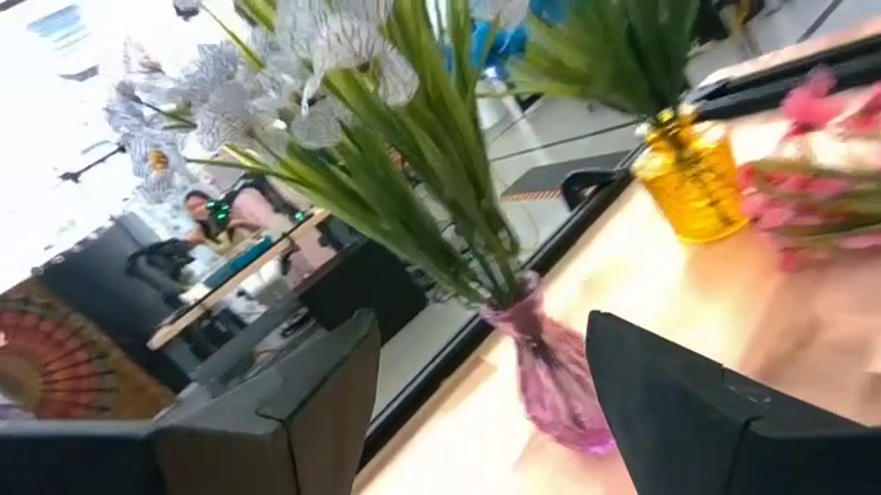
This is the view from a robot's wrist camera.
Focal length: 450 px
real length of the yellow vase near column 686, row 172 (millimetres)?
101 mm
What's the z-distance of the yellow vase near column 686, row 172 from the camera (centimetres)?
33.6 cm
